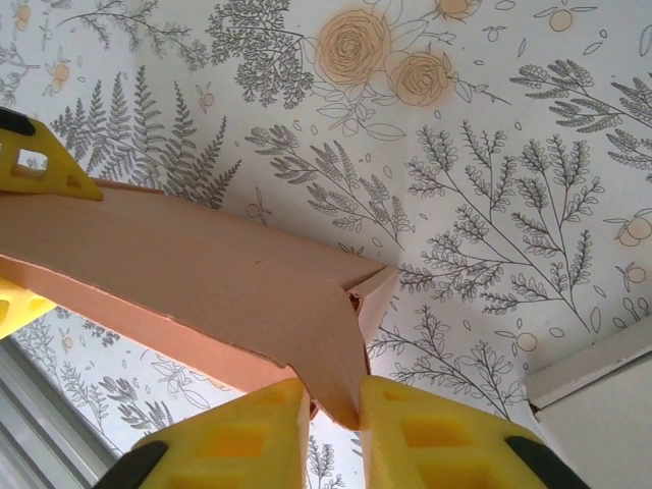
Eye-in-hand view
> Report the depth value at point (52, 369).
29.5 cm.
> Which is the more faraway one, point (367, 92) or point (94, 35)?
Point (94, 35).
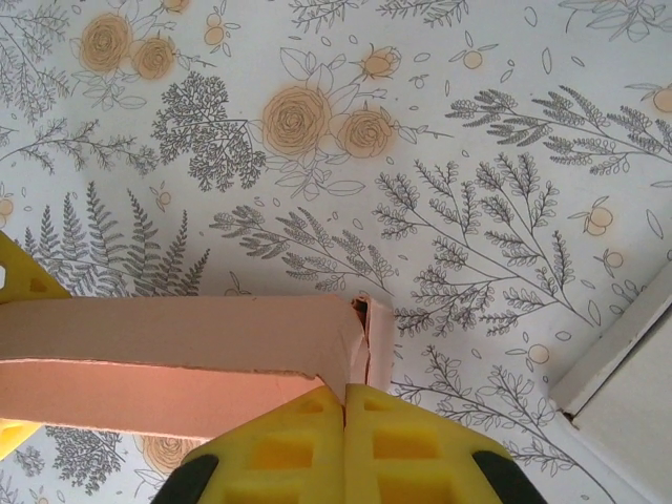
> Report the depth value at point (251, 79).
23.7 cm.
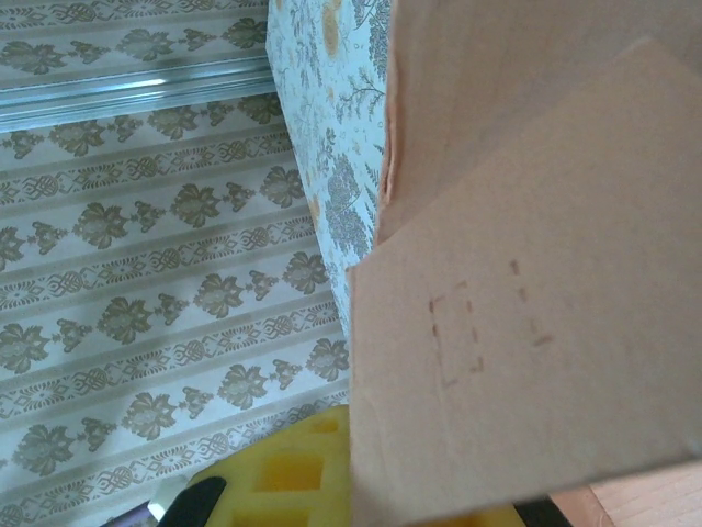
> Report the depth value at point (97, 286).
60.8 cm.
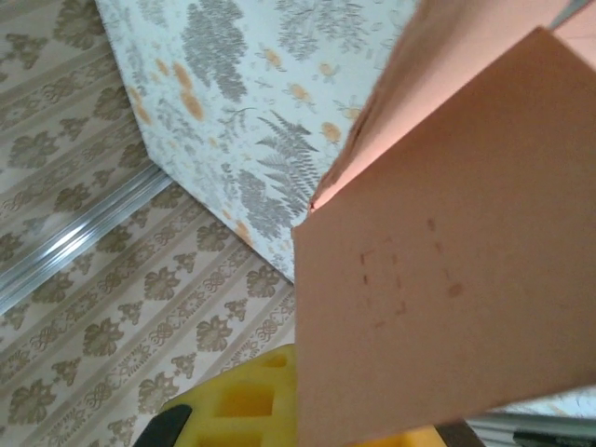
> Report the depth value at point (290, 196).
44.6 cm.
